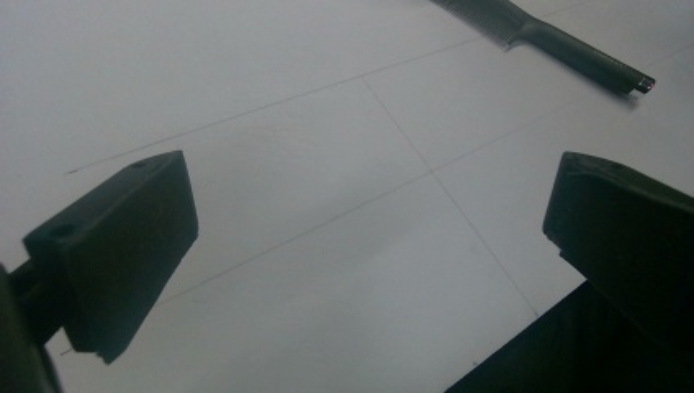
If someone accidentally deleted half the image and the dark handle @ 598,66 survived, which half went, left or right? left
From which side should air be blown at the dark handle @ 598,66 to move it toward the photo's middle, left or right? right
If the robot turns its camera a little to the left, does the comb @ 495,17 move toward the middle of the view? no
